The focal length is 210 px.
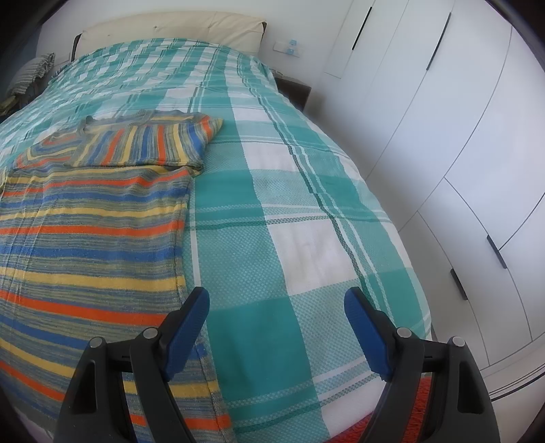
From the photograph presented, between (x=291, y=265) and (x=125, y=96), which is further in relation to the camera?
(x=125, y=96)

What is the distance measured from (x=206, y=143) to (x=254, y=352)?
11.06 inches

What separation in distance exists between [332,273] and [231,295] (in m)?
0.10

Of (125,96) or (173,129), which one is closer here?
(173,129)

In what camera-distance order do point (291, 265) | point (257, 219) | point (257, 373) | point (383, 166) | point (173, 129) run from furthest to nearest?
point (383, 166)
point (173, 129)
point (257, 219)
point (291, 265)
point (257, 373)

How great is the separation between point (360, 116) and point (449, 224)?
0.90 metres

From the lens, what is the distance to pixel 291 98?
139.7 centimetres

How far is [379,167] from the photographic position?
3.404ft

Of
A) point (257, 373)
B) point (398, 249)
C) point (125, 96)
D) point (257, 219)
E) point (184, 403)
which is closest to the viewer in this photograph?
point (184, 403)

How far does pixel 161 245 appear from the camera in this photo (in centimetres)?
16.6

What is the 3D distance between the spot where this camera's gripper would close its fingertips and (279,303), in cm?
4.6

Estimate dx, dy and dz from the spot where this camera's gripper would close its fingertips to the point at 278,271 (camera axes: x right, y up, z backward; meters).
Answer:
(0.002, 0.003, -0.058)

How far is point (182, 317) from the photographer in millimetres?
78

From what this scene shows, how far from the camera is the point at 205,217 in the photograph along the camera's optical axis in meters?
0.20

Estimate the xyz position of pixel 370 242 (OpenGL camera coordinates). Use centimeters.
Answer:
(11.8, -1.1, -24.3)

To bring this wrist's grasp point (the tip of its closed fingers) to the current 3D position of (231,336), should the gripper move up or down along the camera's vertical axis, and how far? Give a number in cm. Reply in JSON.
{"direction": "down", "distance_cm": 4.0}

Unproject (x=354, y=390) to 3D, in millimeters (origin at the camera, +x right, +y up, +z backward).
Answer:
(67, -133, -132)

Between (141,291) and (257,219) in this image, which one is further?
(257,219)

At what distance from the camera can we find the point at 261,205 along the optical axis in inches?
9.23

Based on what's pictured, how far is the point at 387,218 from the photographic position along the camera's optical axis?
0.30m

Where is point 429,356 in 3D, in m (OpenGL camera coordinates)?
(0.060, -0.048, -0.054)

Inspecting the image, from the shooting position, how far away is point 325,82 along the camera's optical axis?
148.3 cm

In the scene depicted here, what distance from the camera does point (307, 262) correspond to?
20.1cm

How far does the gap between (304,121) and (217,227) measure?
1.287 ft

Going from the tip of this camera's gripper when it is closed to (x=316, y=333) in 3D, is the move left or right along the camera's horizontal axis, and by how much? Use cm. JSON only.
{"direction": "right", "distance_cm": 3.4}

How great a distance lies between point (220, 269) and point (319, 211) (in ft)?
0.46

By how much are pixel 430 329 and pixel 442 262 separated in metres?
0.69
